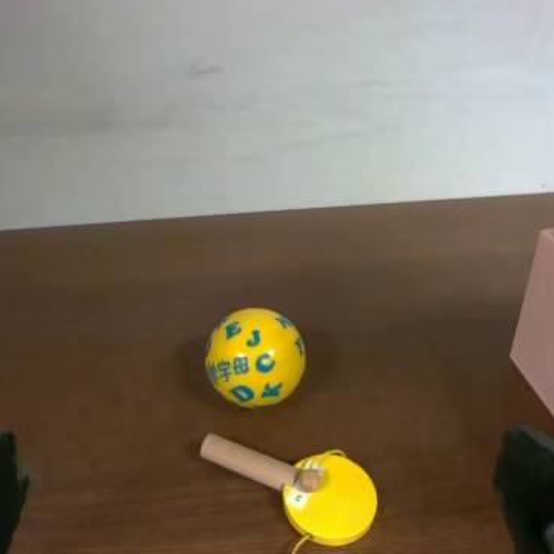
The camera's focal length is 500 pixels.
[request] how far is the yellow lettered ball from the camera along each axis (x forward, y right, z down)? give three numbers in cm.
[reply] (30.2, -0.6, 4.4)
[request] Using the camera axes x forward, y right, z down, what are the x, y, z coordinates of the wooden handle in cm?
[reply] (27.5, 0.6, 10.8)
